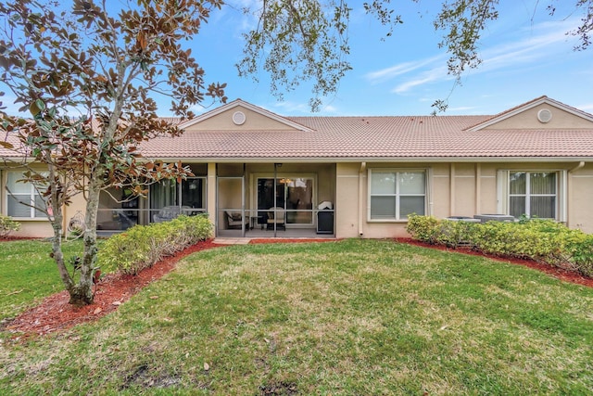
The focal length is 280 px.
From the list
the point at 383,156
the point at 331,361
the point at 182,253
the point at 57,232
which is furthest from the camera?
the point at 383,156

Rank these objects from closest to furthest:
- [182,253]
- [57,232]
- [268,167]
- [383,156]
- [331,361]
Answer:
[331,361], [57,232], [182,253], [383,156], [268,167]

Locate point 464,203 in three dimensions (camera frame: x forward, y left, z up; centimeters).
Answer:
(955, -574, -19)

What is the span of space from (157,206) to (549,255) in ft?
40.2

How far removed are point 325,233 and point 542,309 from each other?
7.19 metres

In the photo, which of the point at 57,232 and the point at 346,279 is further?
the point at 346,279

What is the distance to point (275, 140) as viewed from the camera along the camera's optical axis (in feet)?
37.2

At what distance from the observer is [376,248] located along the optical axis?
8.06 metres

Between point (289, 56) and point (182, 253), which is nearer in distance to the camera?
point (289, 56)

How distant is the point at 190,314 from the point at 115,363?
1088mm

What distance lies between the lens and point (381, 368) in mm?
2773

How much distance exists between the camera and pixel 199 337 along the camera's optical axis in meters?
3.30

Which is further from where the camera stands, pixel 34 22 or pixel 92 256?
pixel 92 256

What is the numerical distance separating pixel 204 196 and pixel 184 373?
345 inches

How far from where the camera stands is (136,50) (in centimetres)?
367

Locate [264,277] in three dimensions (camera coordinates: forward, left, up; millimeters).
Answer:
(5461, 623, -1554)

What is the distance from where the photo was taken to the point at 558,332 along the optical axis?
3504 millimetres

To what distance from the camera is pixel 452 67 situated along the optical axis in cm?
449

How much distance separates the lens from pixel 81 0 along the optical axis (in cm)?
328

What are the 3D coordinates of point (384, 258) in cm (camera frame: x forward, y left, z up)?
(696, -218, -150)

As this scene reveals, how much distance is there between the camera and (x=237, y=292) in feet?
15.3

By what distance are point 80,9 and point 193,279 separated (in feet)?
14.2

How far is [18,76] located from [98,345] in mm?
3067
